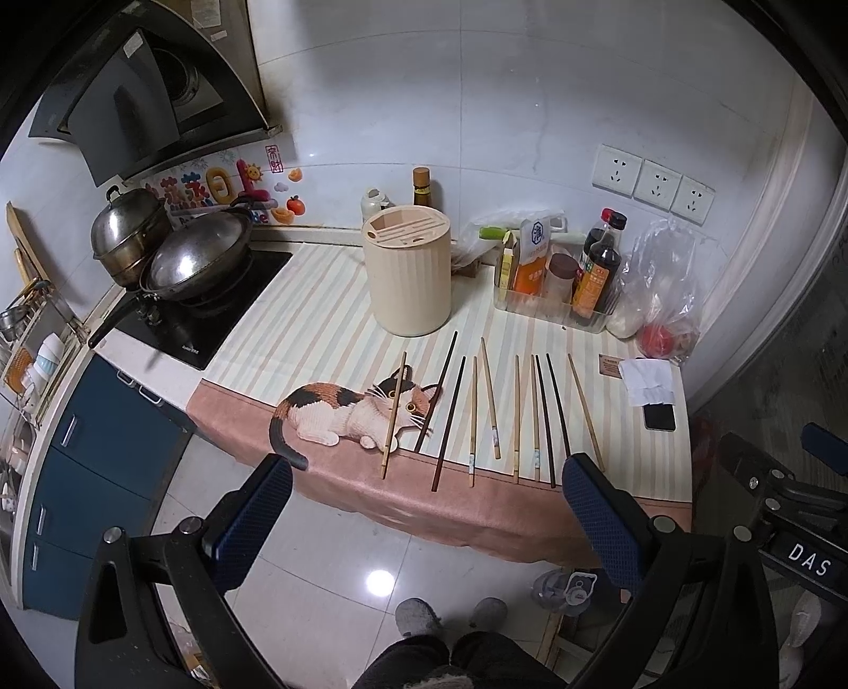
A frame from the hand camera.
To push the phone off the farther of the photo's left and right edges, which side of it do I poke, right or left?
right
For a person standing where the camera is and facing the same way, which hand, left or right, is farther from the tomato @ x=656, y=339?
left
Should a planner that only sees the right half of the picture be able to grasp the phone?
yes
